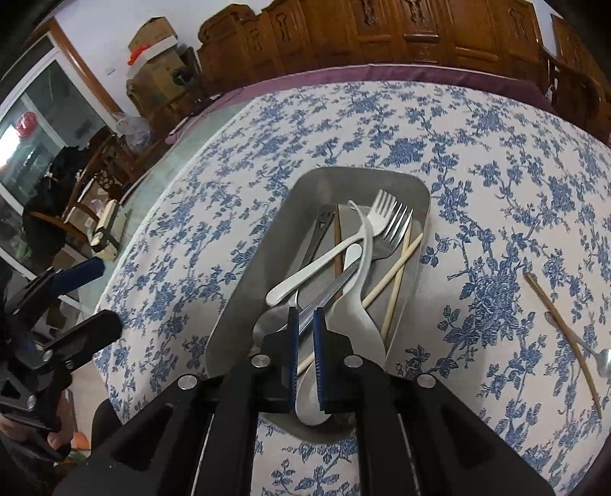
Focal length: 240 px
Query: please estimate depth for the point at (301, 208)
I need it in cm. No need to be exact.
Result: 23 centimetres.
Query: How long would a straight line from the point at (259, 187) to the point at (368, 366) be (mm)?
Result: 295 millimetres.
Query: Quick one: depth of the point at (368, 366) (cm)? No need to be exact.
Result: 8 centimetres.
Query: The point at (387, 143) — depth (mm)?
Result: 282 millimetres.
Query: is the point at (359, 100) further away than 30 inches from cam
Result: No.
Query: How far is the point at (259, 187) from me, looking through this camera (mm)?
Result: 322 millimetres.
